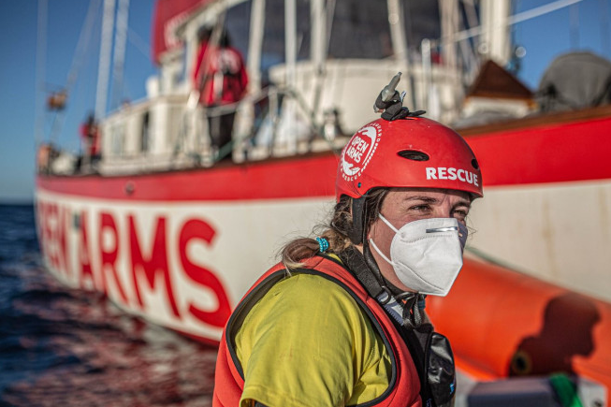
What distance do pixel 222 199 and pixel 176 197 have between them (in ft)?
2.30

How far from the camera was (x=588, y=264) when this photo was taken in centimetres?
300

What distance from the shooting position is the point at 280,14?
6359 millimetres

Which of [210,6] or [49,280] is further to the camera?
[49,280]

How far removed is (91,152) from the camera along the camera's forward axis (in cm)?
1068

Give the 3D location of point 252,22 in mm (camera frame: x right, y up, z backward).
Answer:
(-674, 2288, -6476)

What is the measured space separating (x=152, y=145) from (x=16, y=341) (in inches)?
117

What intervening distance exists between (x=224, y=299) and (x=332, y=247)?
3.82 metres

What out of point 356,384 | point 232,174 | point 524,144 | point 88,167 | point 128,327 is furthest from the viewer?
point 88,167

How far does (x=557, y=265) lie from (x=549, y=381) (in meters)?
1.16

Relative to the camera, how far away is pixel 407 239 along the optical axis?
1.17m

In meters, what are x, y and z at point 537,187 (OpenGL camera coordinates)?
(1.46, 0.10, -3.14)

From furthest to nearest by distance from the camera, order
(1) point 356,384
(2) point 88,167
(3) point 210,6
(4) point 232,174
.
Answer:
(2) point 88,167 > (3) point 210,6 > (4) point 232,174 > (1) point 356,384

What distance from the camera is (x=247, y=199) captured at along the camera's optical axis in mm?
4623

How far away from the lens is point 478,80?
173 inches

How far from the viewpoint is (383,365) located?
0.97 metres

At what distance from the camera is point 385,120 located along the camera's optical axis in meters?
1.30

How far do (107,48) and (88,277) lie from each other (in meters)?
4.70

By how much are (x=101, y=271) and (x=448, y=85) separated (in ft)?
17.3

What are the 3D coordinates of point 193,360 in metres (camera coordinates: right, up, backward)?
(-1.07, -1.51, -4.89)

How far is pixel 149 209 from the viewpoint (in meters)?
5.66

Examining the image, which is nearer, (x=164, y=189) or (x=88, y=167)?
(x=164, y=189)

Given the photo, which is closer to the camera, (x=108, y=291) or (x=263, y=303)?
(x=263, y=303)
